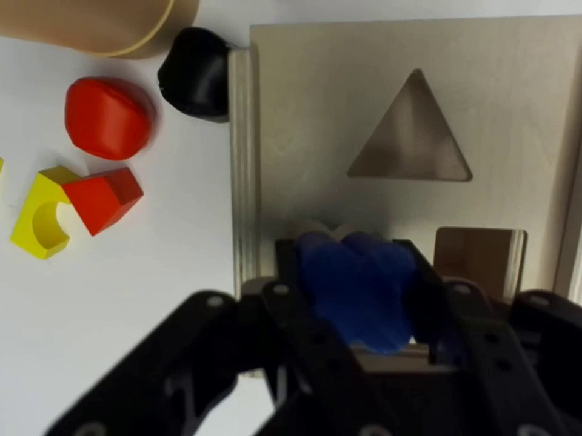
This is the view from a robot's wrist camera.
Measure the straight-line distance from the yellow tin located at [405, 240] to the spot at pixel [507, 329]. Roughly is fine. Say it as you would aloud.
No yellow tin in this image

Work out how far the spot at pixel [519, 235] is from the blue block located at [357, 290]. Roughly is fine. Say it as you would aloud.
Eighty-seven millimetres

